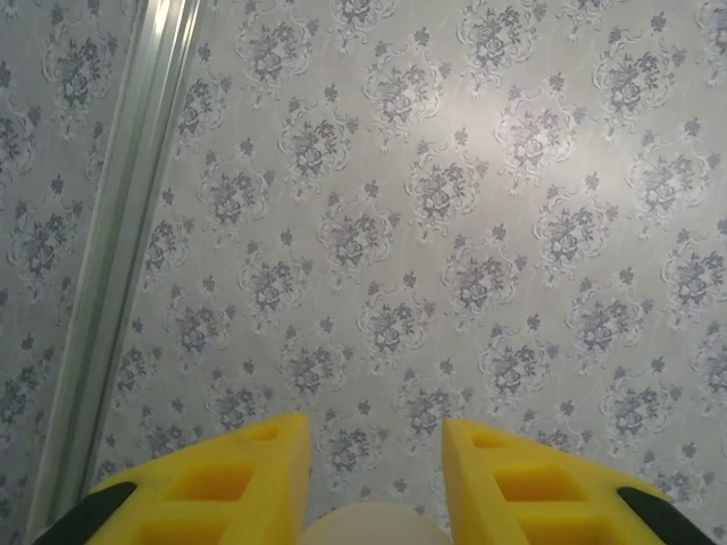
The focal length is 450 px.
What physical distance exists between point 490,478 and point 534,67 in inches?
14.73

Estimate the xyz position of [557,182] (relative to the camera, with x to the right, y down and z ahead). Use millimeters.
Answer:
(158, -76, 373)

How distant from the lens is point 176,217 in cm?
40.5

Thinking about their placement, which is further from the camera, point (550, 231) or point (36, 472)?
point (36, 472)

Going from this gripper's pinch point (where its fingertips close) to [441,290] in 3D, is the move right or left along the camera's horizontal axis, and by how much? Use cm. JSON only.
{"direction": "right", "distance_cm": 6.3}

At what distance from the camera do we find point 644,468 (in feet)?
1.33

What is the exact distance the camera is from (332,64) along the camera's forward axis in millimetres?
373

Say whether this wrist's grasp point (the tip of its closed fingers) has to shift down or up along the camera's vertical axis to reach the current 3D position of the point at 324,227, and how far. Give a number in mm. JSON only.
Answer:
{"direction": "up", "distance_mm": 75}

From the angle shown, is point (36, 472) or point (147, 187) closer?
point (147, 187)

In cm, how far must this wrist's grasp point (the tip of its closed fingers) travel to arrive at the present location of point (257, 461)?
3.0

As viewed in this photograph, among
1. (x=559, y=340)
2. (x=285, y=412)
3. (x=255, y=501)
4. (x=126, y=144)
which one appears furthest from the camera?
(x=285, y=412)

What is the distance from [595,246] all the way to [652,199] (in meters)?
0.06

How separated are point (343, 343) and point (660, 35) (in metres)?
0.36

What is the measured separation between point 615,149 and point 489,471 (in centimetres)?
37.5

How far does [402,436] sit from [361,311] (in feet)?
0.42

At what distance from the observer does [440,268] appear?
392 mm

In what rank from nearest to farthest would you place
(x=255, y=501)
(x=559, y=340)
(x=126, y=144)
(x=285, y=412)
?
(x=255, y=501) → (x=126, y=144) → (x=559, y=340) → (x=285, y=412)

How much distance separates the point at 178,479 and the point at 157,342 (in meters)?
0.40

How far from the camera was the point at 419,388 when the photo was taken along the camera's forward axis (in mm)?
412

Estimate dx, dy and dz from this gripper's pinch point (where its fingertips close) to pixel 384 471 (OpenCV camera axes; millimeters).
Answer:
(14, 157, 336)

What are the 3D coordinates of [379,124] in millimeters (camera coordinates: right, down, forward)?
(9, -126, 377)

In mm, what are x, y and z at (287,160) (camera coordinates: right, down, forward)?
(-71, -98, 388)

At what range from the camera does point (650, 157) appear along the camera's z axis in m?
0.36

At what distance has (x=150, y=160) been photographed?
0.38 m

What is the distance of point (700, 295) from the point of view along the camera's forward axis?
0.38 metres

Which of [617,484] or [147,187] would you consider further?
[147,187]

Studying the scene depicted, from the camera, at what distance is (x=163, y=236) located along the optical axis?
410 millimetres
